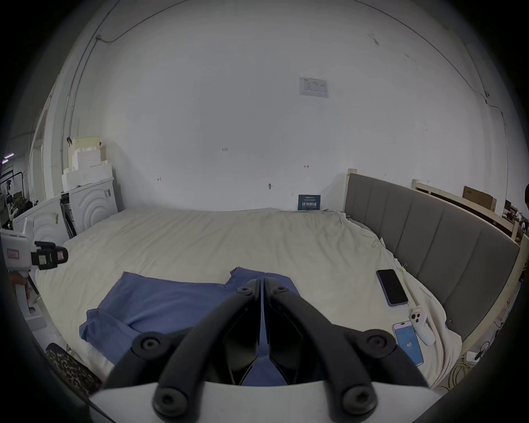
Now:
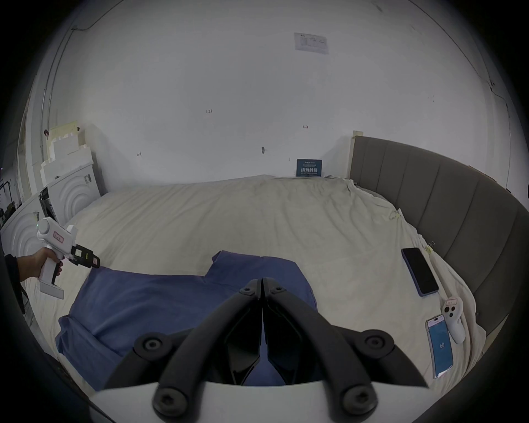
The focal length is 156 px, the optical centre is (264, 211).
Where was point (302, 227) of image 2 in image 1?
[298, 253]
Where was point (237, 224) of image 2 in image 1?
[248, 249]
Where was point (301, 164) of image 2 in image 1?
[302, 199]
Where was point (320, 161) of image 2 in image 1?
[319, 196]
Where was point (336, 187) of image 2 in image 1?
[331, 220]
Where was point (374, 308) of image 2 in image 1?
[346, 311]
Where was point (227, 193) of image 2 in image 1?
[239, 223]
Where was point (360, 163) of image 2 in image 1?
[353, 198]
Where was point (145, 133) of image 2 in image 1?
[166, 161]
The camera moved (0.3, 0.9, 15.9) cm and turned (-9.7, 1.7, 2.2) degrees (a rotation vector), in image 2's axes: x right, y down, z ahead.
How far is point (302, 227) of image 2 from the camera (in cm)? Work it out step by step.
In image 1: (298, 253)
Lens distortion: small
Corrected for the turn = (298, 253) rotated by (9.7, -1.7, -2.2) degrees = (293, 224)
Parallax in x = 293 - 302 = -9 px, too small to triangulate
Depth by eye ≈ 47.8 cm
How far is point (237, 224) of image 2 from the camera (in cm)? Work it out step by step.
In image 1: (248, 249)
Lens distortion: small
Corrected for the turn = (248, 249) rotated by (9.7, -1.7, -2.2) degrees = (245, 223)
Parallax in x = 245 - 237 = 8 px, too small to triangulate
Depth by eye ≈ 50.3 cm
